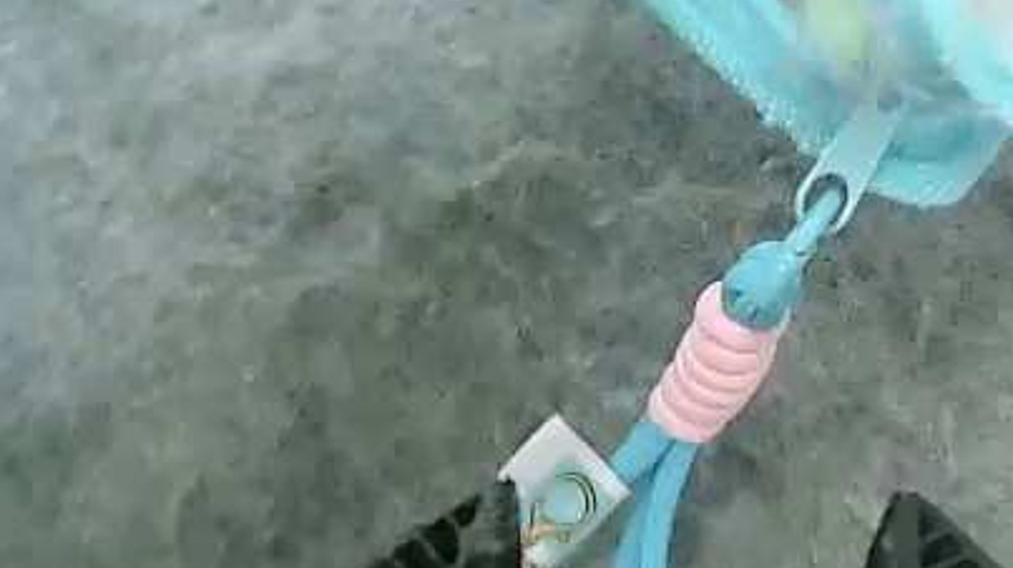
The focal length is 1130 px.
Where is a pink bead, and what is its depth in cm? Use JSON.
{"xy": [722, 365], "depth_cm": 19.2}
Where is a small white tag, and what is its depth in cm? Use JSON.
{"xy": [571, 491], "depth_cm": 22.6}
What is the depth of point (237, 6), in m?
0.251
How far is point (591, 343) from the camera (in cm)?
24.0
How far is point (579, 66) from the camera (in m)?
0.261
